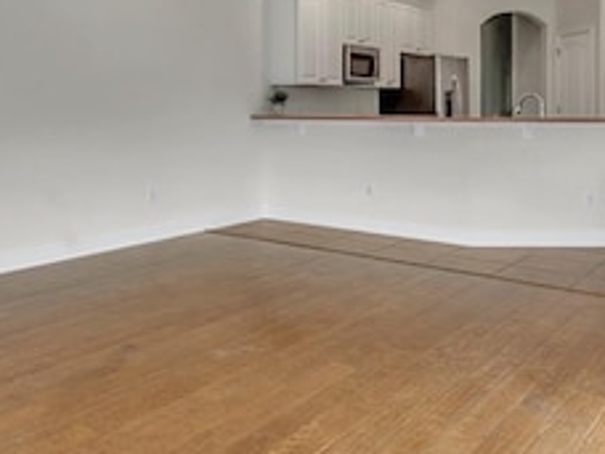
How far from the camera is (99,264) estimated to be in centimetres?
509

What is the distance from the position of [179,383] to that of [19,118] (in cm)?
251

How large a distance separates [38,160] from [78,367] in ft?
7.05

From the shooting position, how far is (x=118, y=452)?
257 cm

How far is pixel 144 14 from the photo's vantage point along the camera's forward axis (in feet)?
18.5

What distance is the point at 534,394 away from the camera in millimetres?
3278

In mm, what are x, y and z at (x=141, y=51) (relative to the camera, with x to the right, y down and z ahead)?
(-1319, -1428, 5659)

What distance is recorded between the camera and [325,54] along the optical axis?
23.9 ft

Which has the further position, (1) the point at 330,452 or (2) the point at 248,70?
(2) the point at 248,70

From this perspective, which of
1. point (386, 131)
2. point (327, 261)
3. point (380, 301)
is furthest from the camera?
point (386, 131)

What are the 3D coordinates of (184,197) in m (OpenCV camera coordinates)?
(-1.06, -0.27, 6.31)

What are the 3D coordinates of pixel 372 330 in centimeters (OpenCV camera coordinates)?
(31, 49, 395)

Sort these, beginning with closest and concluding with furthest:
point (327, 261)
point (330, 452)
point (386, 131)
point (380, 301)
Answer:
point (330, 452) < point (380, 301) < point (327, 261) < point (386, 131)

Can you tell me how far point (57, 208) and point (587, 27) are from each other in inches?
249

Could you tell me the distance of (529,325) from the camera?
416 centimetres

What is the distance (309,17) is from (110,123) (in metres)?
2.54

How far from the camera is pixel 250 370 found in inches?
131

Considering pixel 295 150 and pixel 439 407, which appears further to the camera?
pixel 295 150

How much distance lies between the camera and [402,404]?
10.1ft

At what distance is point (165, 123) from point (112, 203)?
34.8 inches

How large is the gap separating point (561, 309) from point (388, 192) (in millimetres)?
2313

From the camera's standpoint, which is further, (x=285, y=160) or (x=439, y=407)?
(x=285, y=160)

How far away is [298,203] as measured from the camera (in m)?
7.12
